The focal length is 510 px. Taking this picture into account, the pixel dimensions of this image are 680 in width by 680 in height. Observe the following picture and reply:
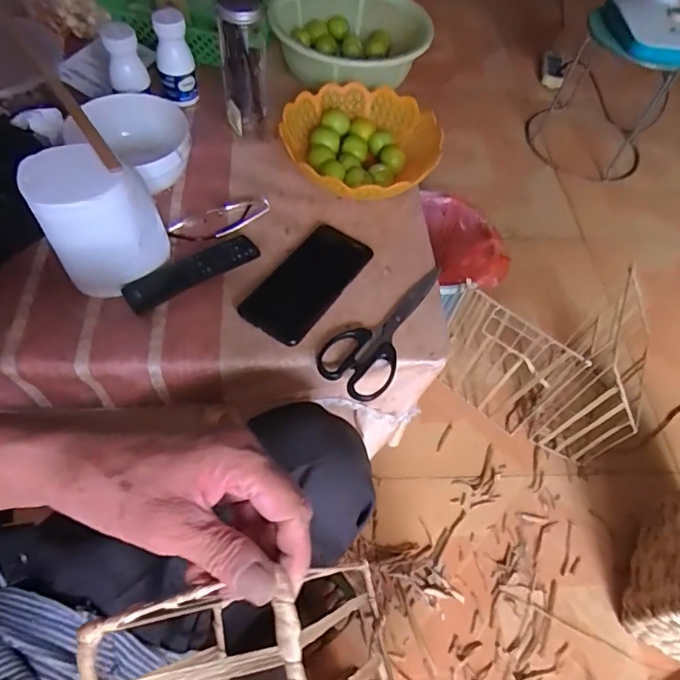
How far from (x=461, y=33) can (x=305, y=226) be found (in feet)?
4.297

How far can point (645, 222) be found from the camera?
51.30 inches

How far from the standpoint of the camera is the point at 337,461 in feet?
1.377

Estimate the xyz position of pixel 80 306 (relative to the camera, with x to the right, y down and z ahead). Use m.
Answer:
(-0.270, -0.035, 0.527)

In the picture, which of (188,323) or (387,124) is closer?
(188,323)

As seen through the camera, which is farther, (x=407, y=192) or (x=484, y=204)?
(x=484, y=204)

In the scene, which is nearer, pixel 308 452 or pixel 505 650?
pixel 308 452

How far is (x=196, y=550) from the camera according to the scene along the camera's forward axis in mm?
246

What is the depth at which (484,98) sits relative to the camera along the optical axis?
1462 millimetres

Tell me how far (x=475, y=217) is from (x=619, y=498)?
1.876 feet

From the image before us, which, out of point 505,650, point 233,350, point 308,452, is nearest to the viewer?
point 308,452

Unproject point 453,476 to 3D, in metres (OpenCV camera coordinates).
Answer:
(0.204, 0.244, 0.906)

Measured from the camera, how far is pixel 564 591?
823 millimetres

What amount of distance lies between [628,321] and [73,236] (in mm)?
889

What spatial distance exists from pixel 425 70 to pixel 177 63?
0.980 metres

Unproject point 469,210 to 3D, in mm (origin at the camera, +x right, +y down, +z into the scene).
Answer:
(244, -244, 957)

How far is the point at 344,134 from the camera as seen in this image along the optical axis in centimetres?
66.6

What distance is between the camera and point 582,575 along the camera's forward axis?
837mm

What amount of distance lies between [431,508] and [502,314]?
0.361m

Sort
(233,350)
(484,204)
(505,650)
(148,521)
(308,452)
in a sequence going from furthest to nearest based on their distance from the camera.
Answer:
(484,204) → (505,650) → (233,350) → (308,452) → (148,521)

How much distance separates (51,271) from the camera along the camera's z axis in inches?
21.34

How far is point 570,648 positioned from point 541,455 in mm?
307

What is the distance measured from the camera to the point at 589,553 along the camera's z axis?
857mm
